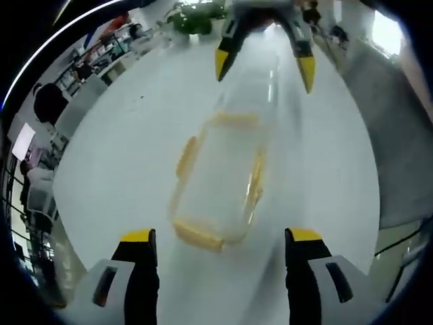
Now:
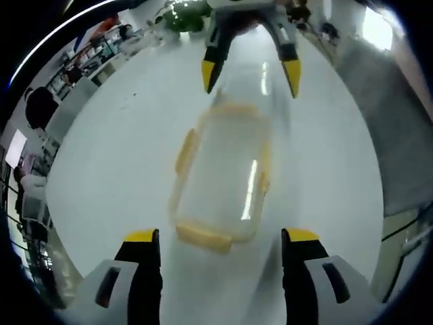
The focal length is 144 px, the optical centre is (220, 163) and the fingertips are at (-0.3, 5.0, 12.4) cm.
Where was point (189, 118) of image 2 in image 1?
[193, 123]
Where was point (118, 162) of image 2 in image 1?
[125, 162]
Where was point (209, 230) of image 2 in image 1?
[204, 231]
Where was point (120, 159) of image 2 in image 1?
[127, 159]
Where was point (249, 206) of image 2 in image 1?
[243, 210]
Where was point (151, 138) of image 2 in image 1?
[157, 141]
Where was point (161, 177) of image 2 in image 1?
[163, 179]
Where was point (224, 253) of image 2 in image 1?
[218, 253]
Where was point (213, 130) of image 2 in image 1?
[214, 137]
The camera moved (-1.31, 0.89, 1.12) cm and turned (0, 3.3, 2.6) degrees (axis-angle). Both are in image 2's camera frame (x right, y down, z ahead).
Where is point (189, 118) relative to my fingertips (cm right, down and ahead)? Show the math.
Match in image 1: (193, 123)
Lens distortion: small
Corrected for the turn = (193, 123) rotated by (0, -3.3, -2.6) degrees = (182, 124)
Disparity in x = 182 - 189 = -7 px, too small to triangulate
Depth ≈ 23.4 cm
Right of the camera ≈ -5.3 cm
Down from the camera ≈ -7.7 cm
Offset = (right, down, depth) - fingertips = (-5.3, -7.7, 23.4) - (-0.3, 5.0, 12.4) = (-5.0, -12.7, 11.0) cm
Would the fingertips close on that exact spot? no
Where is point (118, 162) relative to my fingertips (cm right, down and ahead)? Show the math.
Match in image 1: (125, 162)
Lens distortion: too large to triangulate
Depth ≈ 22.3 cm
Right of the camera ≈ -19.4 cm
Down from the camera ≈ -0.2 cm
Offset = (right, down, depth) - fingertips = (-19.4, -0.2, 22.3) - (-0.3, 5.0, 12.4) = (-19.1, -5.2, 9.9) cm
Would the fingertips close on that exact spot? no
